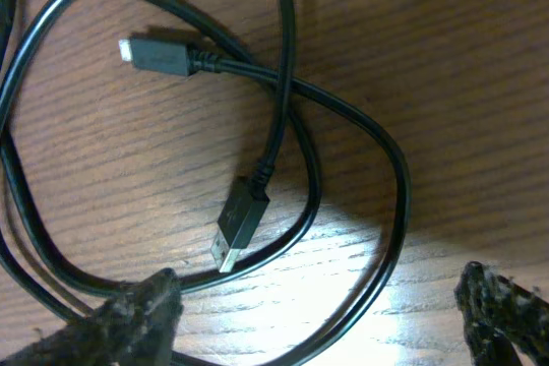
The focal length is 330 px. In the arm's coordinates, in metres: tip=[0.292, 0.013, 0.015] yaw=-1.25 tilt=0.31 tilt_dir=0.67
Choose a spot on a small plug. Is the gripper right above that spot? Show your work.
Small plug: pixel (246, 204)
Spot straight below the gripper: (320, 264)
Error right in the picture ≈ -0.023 m
Error up in the picture ≈ 0.025 m
Picture right, in the arm's axes = (cos(yaw), sin(yaw)) = (cos(-1.25), sin(-1.25)) = (0.315, -0.949)
Picture up, in the arm's axes = (-sin(yaw), cos(yaw)) = (0.949, 0.315)
Move = error right × picture right + error up × picture up = -0.023 × (0.315, -0.949) + 0.025 × (0.949, 0.315) = (0.016, 0.030) m
Goal = tip + move = (0.292, 0.013) + (0.016, 0.030) = (0.308, 0.043) m
Length of the move = √(0.016² + 0.030²) = 0.034 m
Lined up (within 0.02 m)? 0.034 ≥ 0.02, so no
